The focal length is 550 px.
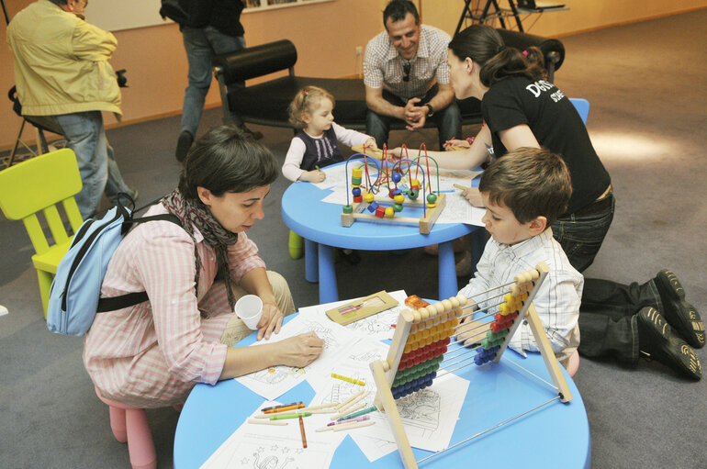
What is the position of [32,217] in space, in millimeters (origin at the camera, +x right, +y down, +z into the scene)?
(-1452, -75, 2502)

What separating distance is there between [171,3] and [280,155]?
1.50 metres

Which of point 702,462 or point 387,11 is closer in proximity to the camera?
point 702,462

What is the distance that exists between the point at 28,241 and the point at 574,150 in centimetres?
338

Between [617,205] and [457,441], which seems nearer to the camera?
[457,441]

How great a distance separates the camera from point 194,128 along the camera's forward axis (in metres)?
4.84

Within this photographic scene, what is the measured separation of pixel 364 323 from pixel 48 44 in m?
2.80

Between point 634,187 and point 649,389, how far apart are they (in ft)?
6.77

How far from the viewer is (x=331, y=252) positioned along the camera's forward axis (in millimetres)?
2385

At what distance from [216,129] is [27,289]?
7.23ft

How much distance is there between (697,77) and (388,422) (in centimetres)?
661

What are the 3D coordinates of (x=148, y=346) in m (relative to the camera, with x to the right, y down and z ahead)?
(-0.61, 0.33, 1.65)

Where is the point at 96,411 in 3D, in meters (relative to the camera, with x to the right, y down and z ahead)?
(-1.04, 0.72, 2.24)

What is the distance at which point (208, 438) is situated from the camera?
124 centimetres

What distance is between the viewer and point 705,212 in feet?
11.2

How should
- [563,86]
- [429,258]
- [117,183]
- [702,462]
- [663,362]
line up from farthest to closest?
[563,86] → [117,183] → [429,258] → [663,362] → [702,462]

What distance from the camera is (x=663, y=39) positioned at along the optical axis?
8.05m

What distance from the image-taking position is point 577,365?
170 cm

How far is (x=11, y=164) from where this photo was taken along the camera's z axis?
4355 mm

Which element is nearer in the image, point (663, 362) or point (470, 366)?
point (470, 366)

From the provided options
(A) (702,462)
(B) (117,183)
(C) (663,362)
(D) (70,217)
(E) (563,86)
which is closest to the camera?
(A) (702,462)

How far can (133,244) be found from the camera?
1.49 m

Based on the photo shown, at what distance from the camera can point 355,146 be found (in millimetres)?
2934
